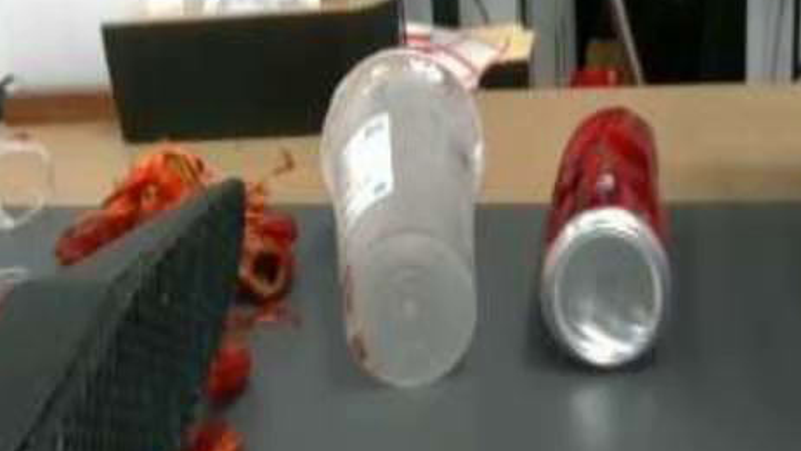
wondering how long the can at (609, 226) is
A. 314mm B. 200mm C. 82mm D. 128mm
D
the cup at (401, 130), width
A. 121mm B. 231mm C. 33mm D. 64mm
D
Give the depth of the cup at (401, 130) relative to the camera.
A. 424mm B. 296mm C. 206mm
A
